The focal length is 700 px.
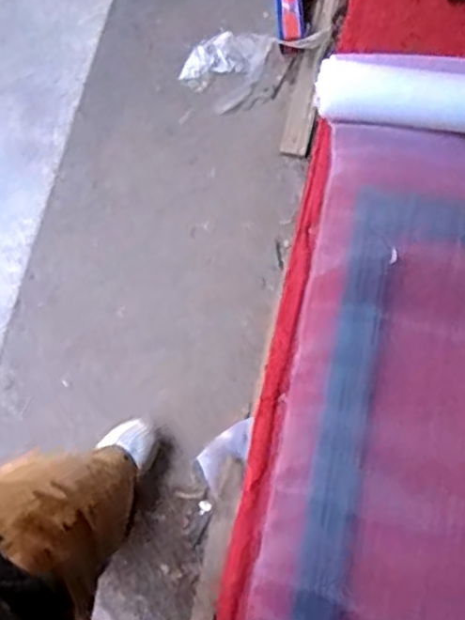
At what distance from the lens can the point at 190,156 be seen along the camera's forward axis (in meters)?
1.622

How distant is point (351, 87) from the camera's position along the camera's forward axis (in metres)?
0.724

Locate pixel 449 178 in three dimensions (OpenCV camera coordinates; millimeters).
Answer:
(226, -136, 707)

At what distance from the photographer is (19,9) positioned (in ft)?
5.737

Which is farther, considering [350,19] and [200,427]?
[200,427]

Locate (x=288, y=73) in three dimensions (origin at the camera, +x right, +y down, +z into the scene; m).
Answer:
(0.139, -0.587, 1.681)

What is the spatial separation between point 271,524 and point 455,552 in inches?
6.58

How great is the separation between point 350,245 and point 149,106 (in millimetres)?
1112

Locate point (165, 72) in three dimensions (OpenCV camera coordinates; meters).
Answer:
(-0.166, -0.589, 1.693)

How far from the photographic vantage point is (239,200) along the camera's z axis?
5.255 feet

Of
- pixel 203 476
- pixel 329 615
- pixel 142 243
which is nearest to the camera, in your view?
pixel 329 615

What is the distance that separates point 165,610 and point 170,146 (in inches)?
38.45

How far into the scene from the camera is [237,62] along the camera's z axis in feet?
5.525

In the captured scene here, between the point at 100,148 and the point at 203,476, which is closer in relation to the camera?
the point at 203,476

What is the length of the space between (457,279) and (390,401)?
141mm

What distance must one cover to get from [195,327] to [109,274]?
23.9 centimetres

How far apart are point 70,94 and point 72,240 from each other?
1.240ft

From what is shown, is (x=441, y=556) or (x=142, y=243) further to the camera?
(x=142, y=243)

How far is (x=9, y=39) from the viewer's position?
5.655 feet

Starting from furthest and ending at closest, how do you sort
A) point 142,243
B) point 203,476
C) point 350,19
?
1. point 142,243
2. point 203,476
3. point 350,19

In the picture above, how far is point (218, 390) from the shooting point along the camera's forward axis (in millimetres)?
1489

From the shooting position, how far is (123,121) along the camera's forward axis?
5.405ft

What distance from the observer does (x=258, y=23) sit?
169.7 cm
